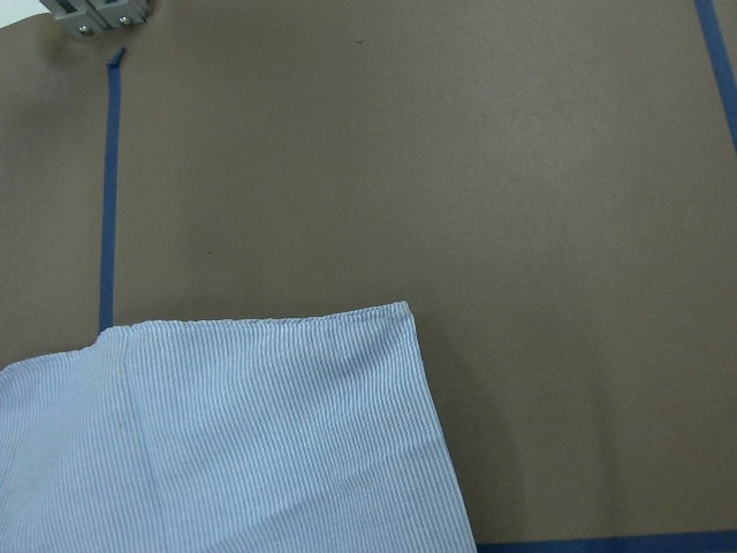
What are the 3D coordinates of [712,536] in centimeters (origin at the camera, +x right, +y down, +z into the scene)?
(16.8, 12.8, 26.0)

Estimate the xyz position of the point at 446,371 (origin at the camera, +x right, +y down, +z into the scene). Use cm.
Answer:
(4.3, 5.5, 30.1)

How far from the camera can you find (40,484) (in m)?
0.32

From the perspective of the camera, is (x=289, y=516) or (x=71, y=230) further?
(x=71, y=230)

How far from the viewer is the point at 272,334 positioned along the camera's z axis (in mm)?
311

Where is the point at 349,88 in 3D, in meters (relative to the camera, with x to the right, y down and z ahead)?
(-0.014, -0.125, 0.357)

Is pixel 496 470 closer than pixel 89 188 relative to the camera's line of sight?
Yes

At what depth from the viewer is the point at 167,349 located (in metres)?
0.32

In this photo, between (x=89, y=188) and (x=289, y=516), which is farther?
(x=89, y=188)

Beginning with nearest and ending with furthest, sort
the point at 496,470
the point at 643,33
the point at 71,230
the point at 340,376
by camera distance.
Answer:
the point at 496,470 → the point at 340,376 → the point at 643,33 → the point at 71,230

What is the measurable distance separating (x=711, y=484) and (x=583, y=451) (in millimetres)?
62

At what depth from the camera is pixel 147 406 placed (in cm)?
31.7

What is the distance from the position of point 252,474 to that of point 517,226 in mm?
207

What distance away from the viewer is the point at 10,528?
0.31 m

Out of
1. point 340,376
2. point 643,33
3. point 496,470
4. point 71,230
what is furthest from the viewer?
point 71,230

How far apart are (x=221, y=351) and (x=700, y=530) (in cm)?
27.0

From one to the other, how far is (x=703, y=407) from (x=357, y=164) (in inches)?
9.35

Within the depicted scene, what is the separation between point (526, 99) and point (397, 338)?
169 millimetres

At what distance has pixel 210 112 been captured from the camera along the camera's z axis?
373 millimetres

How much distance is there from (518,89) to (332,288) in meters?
0.17

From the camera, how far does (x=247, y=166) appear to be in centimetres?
35.6

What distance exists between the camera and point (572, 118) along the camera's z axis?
1.061ft

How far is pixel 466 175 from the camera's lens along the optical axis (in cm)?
32.7
